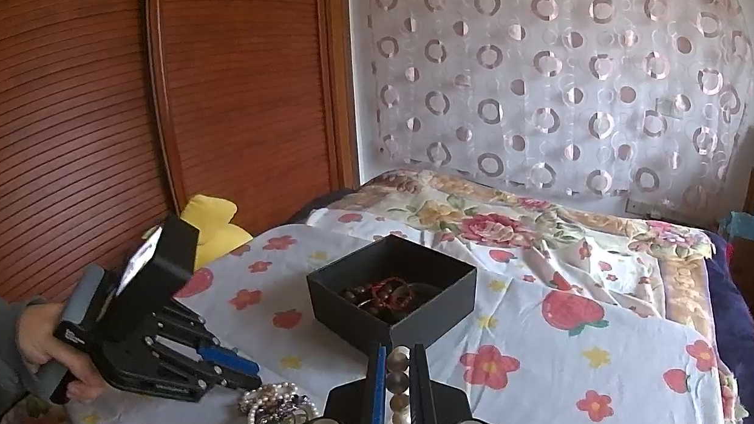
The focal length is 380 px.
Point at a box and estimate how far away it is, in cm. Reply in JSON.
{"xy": [400, 257], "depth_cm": 44.9}
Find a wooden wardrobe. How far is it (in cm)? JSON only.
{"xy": [130, 30], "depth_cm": 62.2}
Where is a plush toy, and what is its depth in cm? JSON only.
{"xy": [211, 214], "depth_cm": 75.8}
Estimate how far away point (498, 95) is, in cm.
189.8
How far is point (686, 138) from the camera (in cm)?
144.9
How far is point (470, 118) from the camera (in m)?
2.044
